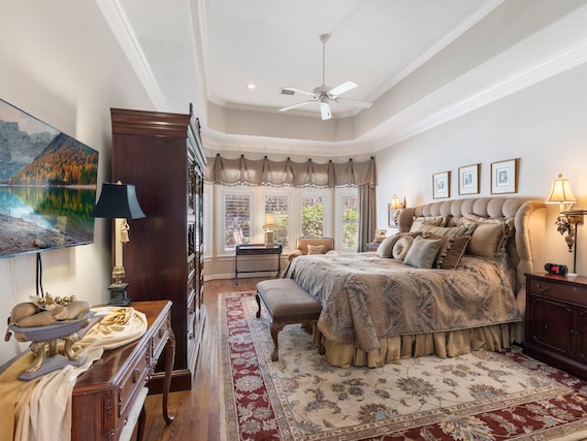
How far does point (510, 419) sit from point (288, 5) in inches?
151

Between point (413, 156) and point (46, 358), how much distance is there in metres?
5.33

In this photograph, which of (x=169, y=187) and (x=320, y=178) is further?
(x=320, y=178)

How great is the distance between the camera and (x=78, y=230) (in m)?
1.69

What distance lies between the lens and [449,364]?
266cm

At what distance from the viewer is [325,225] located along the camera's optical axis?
268 inches

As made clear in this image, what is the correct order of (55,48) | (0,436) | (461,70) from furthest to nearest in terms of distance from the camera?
1. (461,70)
2. (55,48)
3. (0,436)

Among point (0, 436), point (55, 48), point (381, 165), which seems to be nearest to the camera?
point (0, 436)

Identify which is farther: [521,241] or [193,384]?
[521,241]

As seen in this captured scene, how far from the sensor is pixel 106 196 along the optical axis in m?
1.67

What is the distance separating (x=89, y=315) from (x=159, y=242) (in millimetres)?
1124

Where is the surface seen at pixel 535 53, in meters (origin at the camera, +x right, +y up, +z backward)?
(2.29, 1.58, -2.80)

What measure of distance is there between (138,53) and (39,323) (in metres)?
2.60

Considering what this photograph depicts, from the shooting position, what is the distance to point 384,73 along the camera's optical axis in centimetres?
437

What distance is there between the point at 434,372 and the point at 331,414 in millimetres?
1061

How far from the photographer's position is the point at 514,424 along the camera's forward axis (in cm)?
187

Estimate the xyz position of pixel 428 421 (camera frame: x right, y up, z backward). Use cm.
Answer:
(86, -128, -191)

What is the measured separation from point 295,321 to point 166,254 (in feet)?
4.18

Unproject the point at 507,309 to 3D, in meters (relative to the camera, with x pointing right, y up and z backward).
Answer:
(2.12, -0.88, -2.95)

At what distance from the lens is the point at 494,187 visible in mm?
3657

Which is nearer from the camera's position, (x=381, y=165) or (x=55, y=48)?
(x=55, y=48)

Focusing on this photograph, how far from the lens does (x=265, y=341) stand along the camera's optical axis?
126 inches

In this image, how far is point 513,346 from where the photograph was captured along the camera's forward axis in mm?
3026
